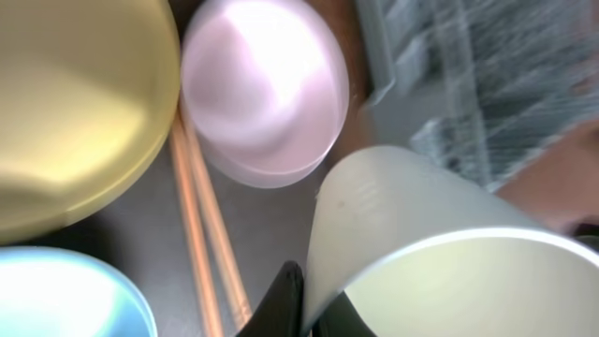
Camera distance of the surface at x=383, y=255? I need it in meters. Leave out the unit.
0.064
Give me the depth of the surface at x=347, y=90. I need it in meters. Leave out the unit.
0.299
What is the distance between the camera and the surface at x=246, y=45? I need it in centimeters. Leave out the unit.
22.1
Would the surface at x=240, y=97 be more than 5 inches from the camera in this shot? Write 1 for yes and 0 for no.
1
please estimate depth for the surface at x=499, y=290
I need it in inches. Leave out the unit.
4.0
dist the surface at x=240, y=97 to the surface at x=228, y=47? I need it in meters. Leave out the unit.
0.037
